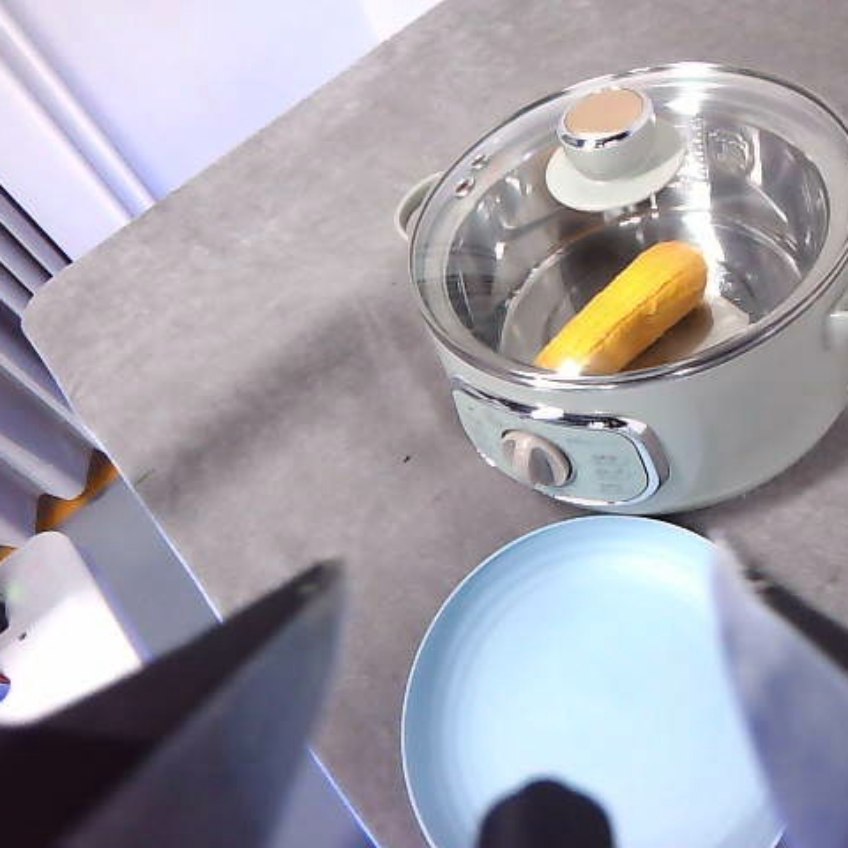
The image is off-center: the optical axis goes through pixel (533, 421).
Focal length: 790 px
quick one: x, y, z of the corn from the camera in m? axes x right, y down, z forward.
[0.071, -0.075, 0.454]

Estimate the camera-relative 3D coordinates of the knob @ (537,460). Units: m. Axes: x right, y down, z forward.
[0.002, 0.020, 0.399]

Output the position of the lid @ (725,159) relative to the camera: x, y, z in m, axes x right, y down, z forward.
[0.113, -0.154, 0.470]

